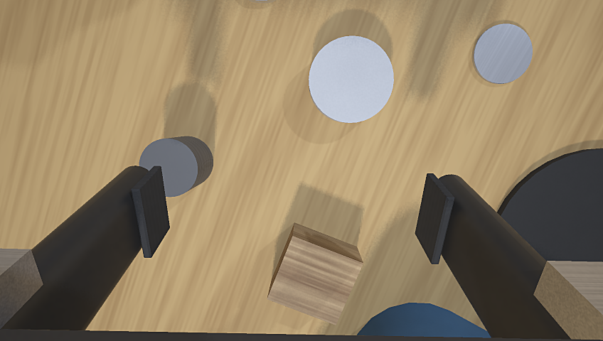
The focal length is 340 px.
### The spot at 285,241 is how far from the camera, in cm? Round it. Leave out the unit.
17

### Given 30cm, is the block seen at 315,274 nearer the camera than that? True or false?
True

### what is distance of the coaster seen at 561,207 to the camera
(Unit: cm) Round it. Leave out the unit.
16

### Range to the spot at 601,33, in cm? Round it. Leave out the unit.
15

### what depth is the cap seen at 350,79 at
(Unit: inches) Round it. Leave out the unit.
6

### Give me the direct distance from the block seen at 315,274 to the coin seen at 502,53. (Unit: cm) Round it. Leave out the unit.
13

